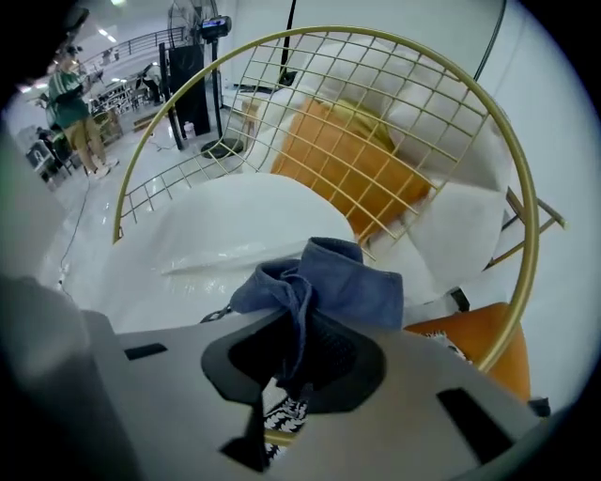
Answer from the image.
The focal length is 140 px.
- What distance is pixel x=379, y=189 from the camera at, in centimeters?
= 29.8
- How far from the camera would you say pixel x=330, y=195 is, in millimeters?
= 367
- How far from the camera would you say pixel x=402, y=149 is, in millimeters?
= 240
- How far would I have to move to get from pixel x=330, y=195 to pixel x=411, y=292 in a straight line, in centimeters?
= 34.4
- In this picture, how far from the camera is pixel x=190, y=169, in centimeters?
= 99.6
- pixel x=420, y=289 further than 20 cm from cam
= Yes
